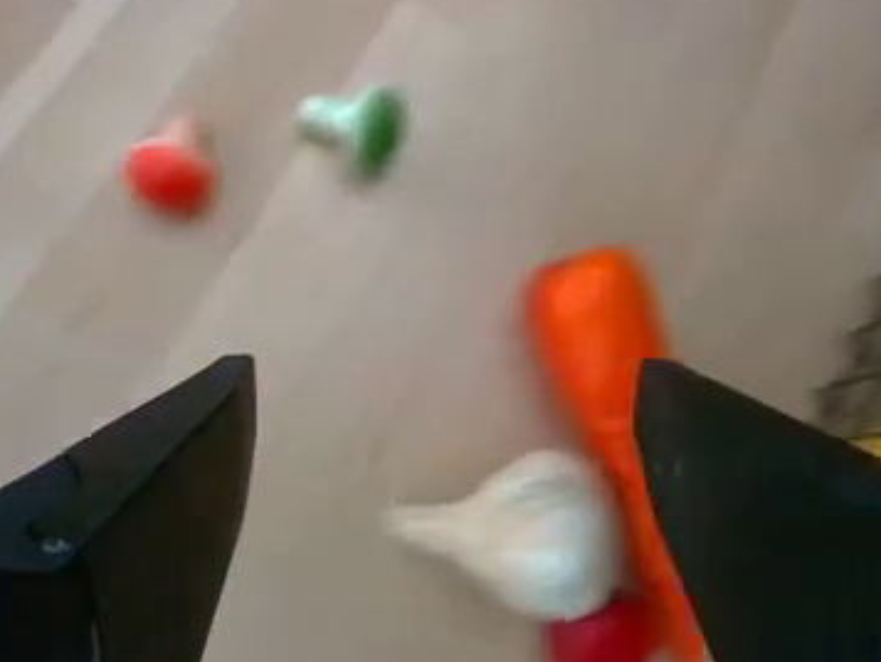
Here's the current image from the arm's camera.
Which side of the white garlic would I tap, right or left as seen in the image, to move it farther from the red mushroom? left
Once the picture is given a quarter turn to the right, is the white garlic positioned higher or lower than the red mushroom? lower
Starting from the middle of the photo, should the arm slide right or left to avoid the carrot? left
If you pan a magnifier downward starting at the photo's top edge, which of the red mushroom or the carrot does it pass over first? the red mushroom
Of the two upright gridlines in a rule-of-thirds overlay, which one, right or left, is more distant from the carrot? left
